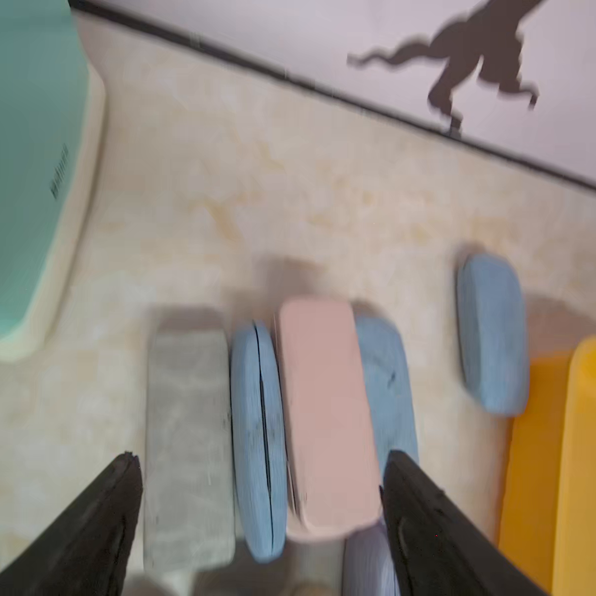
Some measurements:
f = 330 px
Input: Please say if the pink case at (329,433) is on the left or right of the tool.
Output: Right
